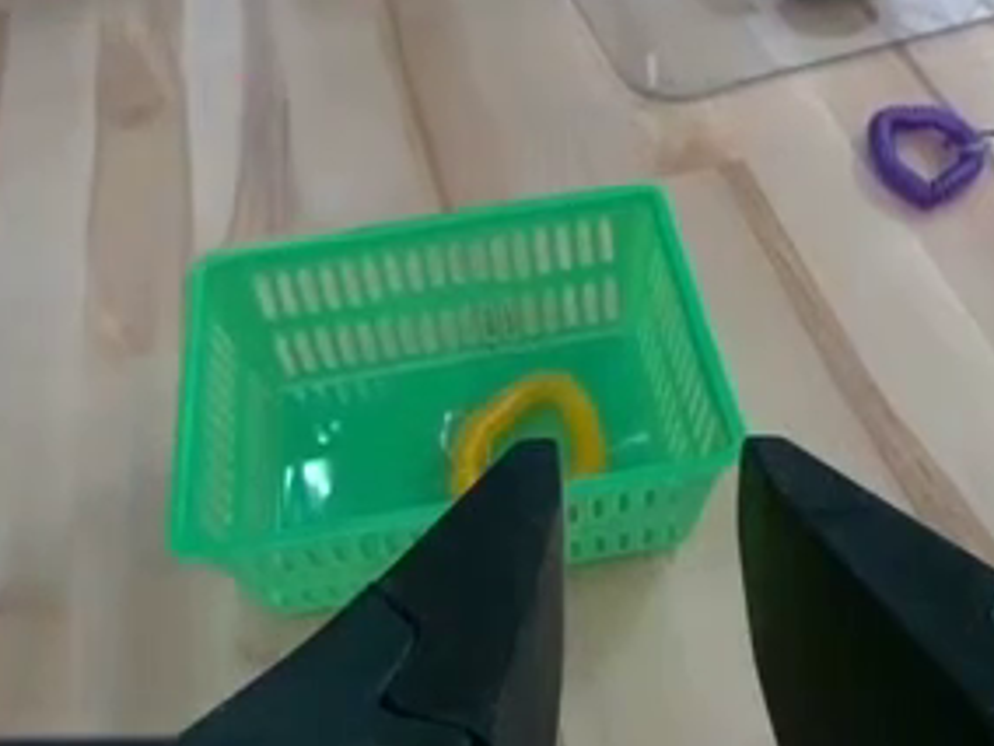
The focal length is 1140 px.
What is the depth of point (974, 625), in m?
0.070
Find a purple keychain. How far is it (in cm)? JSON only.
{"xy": [932, 117], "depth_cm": 46.2}
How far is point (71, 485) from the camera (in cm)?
37.3
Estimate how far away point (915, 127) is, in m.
0.464
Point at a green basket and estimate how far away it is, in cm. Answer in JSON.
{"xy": [372, 327], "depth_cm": 38.3}
